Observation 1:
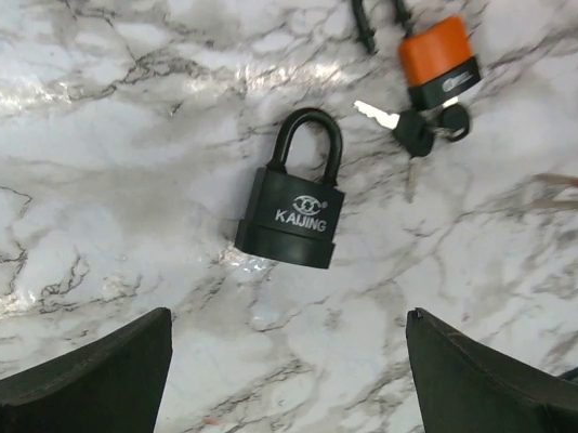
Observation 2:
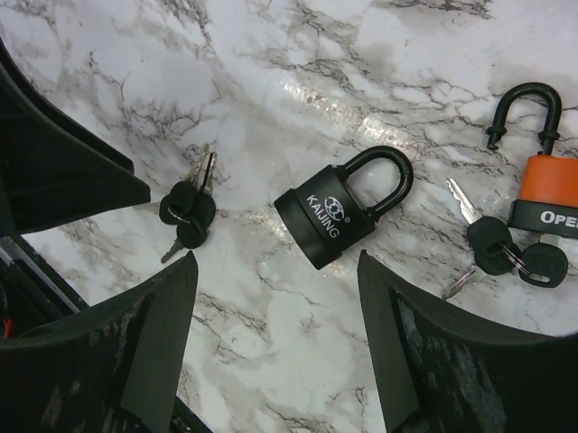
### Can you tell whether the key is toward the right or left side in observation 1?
right

